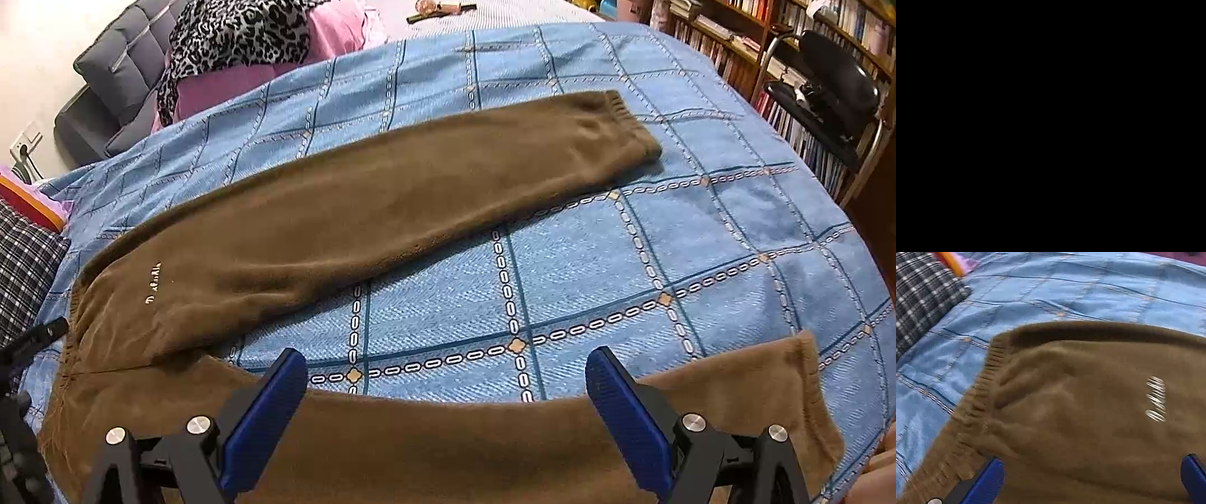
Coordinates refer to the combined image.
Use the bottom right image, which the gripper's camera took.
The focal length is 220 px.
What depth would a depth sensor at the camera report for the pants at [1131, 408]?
Estimated at 25.3 centimeters.

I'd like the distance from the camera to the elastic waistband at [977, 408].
The camera is 28.7 centimeters from the elastic waistband at [977, 408].

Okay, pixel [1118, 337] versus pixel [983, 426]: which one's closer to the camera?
Looks like pixel [983, 426].

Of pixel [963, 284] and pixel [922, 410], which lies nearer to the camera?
Pixel [922, 410] is closer.

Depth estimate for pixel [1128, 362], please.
I'd estimate 29.9 centimeters.

